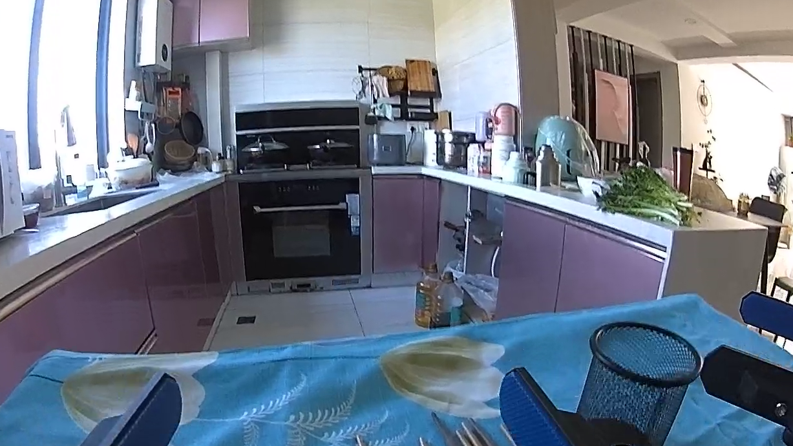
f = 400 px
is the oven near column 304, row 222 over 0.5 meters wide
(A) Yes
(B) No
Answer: (A)
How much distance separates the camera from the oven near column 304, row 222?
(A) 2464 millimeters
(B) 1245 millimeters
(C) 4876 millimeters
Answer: (A)
